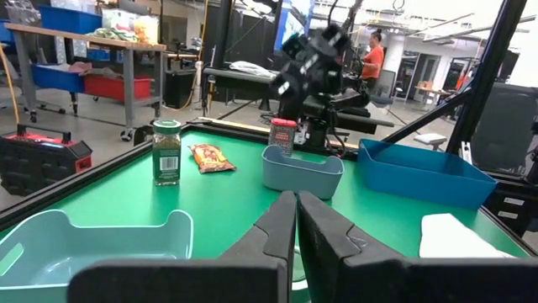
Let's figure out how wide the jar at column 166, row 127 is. About 4.3 centimeters.
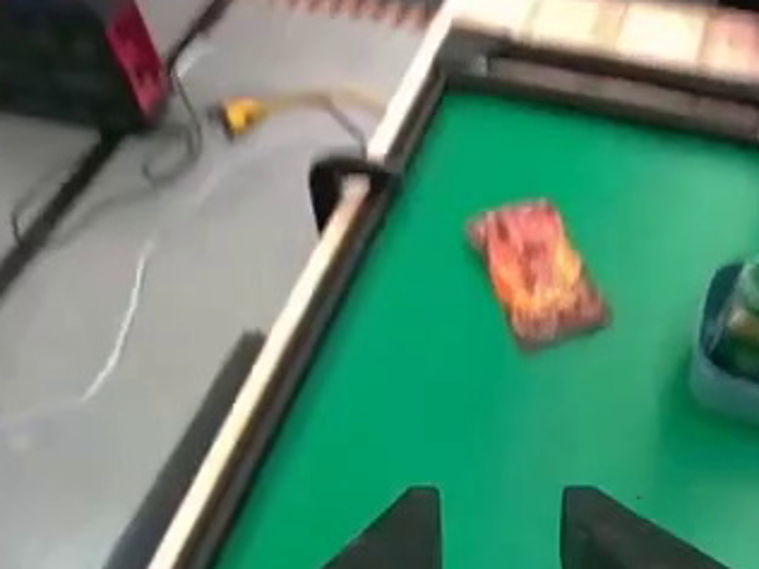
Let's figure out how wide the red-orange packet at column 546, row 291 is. About 7.3 centimeters.
